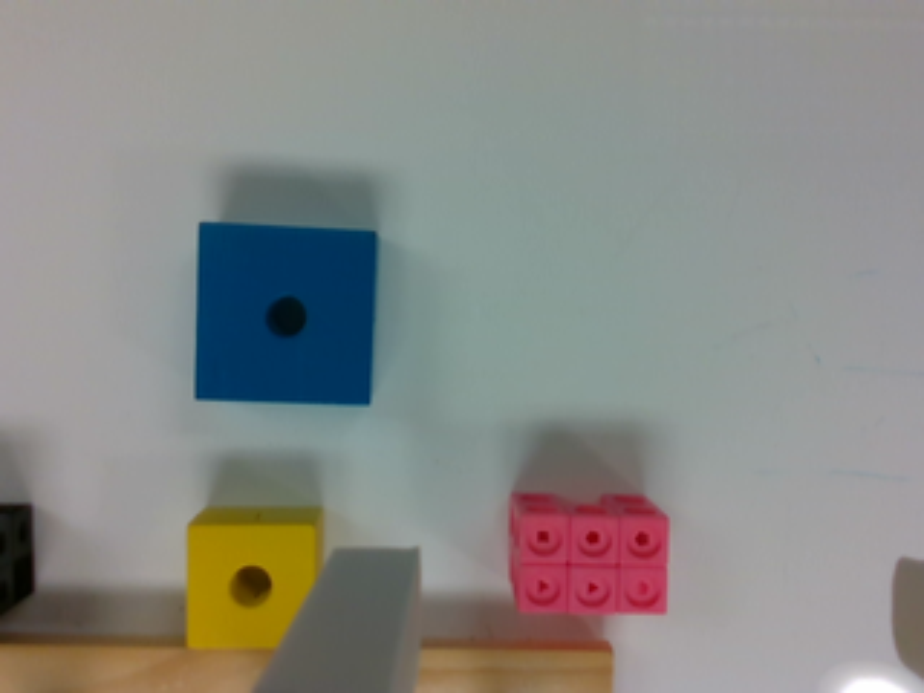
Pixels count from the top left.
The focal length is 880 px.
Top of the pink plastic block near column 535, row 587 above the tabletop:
0.04 m
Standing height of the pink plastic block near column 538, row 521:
0.04 m
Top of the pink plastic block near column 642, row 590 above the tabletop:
0.04 m
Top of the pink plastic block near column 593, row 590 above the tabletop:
0.04 m
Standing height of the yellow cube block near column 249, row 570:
0.03 m
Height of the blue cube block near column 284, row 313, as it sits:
0.03 m
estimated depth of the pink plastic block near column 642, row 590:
0.35 m
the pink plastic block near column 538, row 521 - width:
0.02 m
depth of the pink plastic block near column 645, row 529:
0.35 m
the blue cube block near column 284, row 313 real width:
0.07 m
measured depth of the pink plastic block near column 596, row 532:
0.35 m
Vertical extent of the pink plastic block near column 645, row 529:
0.04 m
